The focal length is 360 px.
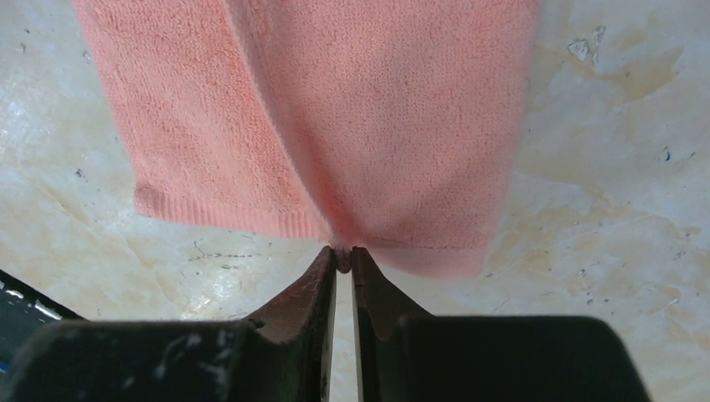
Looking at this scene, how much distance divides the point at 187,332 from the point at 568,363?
3.4cm

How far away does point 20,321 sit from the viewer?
20.3 cm

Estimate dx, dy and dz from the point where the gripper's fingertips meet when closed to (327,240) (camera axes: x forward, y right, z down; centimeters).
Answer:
(1.4, -0.8, -0.4)

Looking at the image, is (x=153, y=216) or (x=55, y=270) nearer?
(x=153, y=216)

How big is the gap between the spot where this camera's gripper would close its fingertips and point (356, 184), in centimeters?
2.9

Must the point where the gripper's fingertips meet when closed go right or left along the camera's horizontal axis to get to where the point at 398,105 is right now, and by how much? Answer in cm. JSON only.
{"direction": "right", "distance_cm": 2.0}

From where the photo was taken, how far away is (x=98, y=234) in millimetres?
171

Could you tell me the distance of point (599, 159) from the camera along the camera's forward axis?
0.140m

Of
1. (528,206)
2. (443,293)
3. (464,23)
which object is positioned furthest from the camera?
(443,293)

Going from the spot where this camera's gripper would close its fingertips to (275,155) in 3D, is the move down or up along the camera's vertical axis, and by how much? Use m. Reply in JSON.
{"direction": "up", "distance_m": 0.039}

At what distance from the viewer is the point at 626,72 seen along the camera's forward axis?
12.4cm

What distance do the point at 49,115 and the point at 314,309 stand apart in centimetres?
14.0

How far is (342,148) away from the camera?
14.2cm

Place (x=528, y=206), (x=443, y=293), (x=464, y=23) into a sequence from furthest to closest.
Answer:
(x=443, y=293) → (x=528, y=206) → (x=464, y=23)

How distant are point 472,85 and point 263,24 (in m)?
0.075

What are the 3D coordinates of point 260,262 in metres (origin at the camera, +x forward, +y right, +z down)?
(0.176, -0.046, 0.029)

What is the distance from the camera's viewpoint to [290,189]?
150 millimetres

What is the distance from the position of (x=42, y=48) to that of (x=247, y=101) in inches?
3.00

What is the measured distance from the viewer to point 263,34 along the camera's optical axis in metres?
0.122

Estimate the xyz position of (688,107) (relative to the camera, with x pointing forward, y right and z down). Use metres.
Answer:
(0.129, 0.120, -0.035)

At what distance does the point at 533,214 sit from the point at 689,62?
7.2cm

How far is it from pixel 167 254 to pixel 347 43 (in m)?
0.130

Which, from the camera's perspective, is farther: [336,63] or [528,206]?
[528,206]

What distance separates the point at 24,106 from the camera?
0.141 m

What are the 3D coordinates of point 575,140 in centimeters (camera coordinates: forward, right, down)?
(13.7, 8.4, -2.4)

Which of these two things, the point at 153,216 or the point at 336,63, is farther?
the point at 153,216

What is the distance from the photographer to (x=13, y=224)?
6.72 inches
